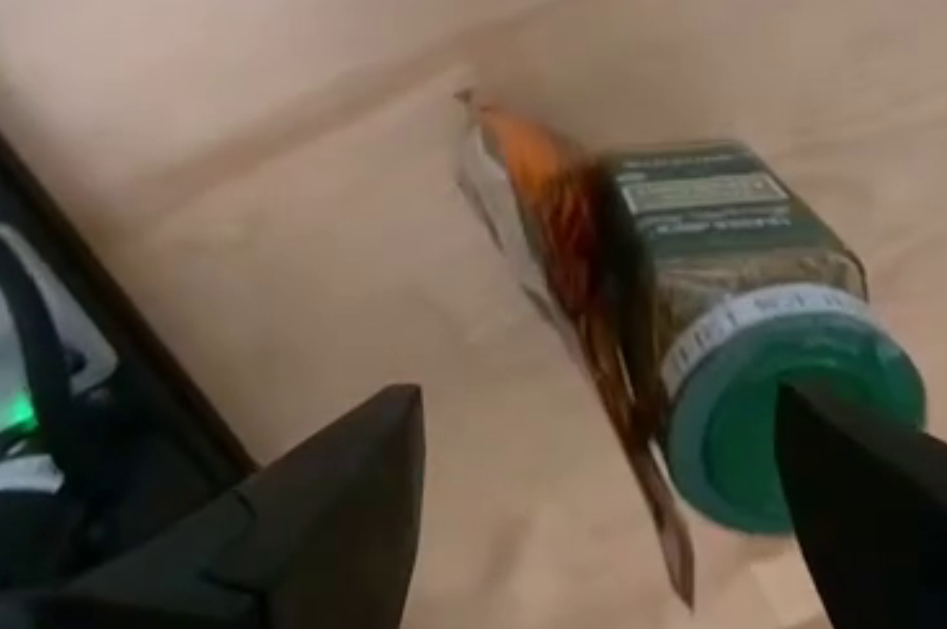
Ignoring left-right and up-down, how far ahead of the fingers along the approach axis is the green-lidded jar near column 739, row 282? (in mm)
Around 46 millimeters forward.

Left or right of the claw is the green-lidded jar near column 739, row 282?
I'd say right.

